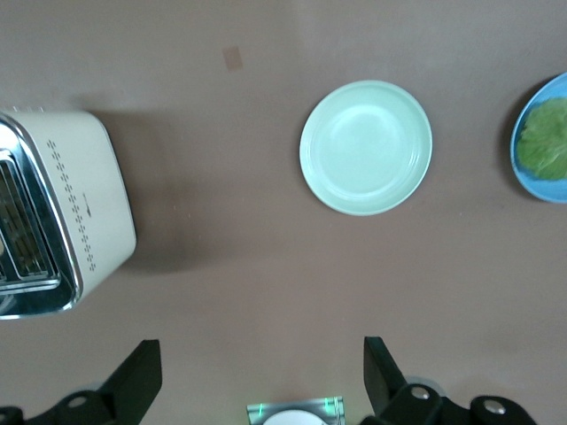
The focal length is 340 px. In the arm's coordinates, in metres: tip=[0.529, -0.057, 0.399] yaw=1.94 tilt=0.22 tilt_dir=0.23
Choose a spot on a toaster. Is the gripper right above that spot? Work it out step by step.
Toaster: at (67, 234)
Where the gripper would land: (286, 177)
Offset right in the image ≈ -0.256 m
Offset up in the image ≈ -0.029 m
Image right, in the arm's axes = (cos(yaw), sin(yaw)) = (cos(1.94), sin(1.94)) = (-0.361, 0.933)
Image up, in the arm's axes = (-sin(yaw), cos(yaw)) = (-0.933, -0.361)
Move = offset right × image right + offset up × image up = -0.256 × (-0.361, 0.933) + (-0.029) × (-0.933, -0.361) = (0.119, -0.228) m
New position = tip + move = (0.529, -0.057) + (0.119, -0.228) = (0.648, -0.285) m
Distance to move = √(0.119² + (-0.228)²) = 0.257 m
Lined up (within 0.02 m)? 0.257 ≥ 0.02, so no
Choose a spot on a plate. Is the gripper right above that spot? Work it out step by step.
Plate: at (367, 141)
Where the gripper would land: (286, 177)
Offset right in the image ≈ 0.125 m
Offset up in the image ≈ 0.056 m
Image right, in the arm's axes = (cos(yaw), sin(yaw)) = (cos(1.94), sin(1.94)) = (-0.361, 0.933)
Image up, in the arm's axes = (-sin(yaw), cos(yaw)) = (-0.933, -0.361)
Move = offset right × image right + offset up × image up = 0.125 × (-0.361, 0.933) + 0.056 × (-0.933, -0.361) = (-0.097, 0.096) m
New position = tip + move = (0.529, -0.057) + (-0.097, 0.096) = (0.432, 0.039) m
Distance to move = √((-0.097)² + 0.096²) = 0.136 m
Lined up (within 0.02 m)? 0.136 ≥ 0.02, so no
